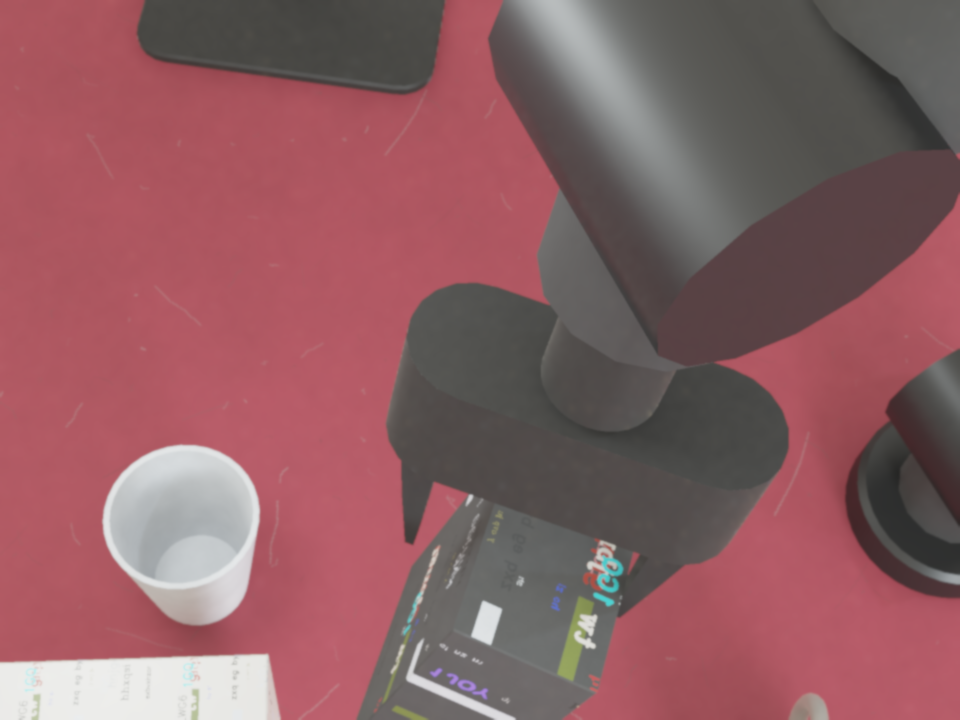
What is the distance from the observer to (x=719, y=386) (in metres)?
0.51

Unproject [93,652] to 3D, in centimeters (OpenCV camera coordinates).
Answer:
(-22.9, 17.3, 86.9)

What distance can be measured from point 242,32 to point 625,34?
2.493 feet

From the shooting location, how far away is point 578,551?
60.9cm

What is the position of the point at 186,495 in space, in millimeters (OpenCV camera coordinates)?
(-172, 80, 861)

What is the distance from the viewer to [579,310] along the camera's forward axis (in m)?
0.43

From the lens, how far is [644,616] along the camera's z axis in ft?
2.97

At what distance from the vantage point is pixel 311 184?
3.389 ft

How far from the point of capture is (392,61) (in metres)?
1.08

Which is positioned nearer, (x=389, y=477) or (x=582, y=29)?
(x=582, y=29)

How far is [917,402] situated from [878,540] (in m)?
0.11

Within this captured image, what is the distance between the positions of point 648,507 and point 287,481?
0.46 meters

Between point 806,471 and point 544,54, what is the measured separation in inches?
24.66

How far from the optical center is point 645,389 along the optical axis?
47.2 cm

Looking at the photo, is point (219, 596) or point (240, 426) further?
point (240, 426)

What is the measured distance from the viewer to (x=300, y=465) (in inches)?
36.76

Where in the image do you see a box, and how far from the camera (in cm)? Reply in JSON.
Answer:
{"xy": [499, 621], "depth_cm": 58.0}
